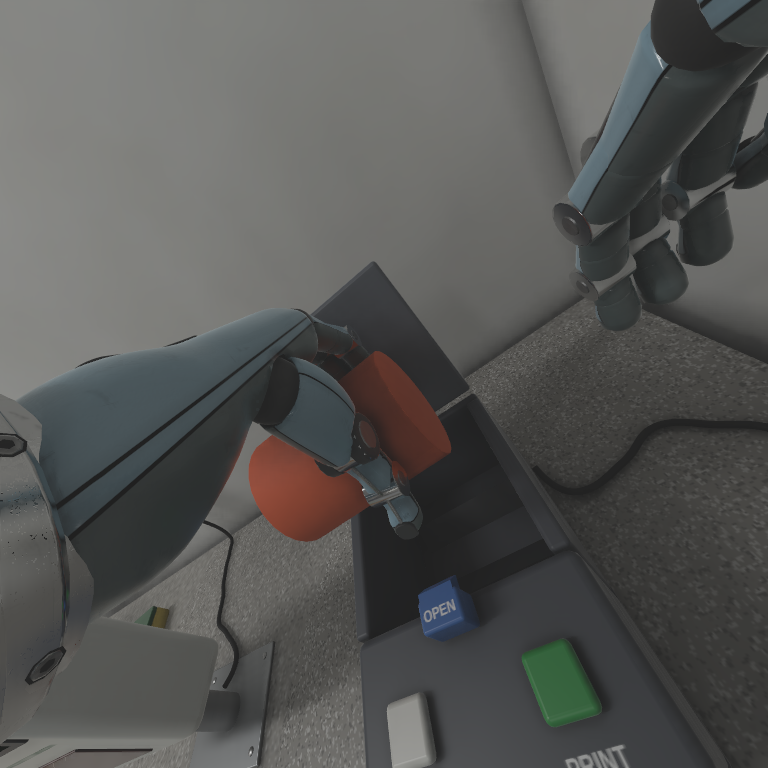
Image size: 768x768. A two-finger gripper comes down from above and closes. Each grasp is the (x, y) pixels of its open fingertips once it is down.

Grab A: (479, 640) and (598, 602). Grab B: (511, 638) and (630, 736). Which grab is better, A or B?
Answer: B

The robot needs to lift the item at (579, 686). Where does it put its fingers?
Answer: [[514, 699], [612, 663]]

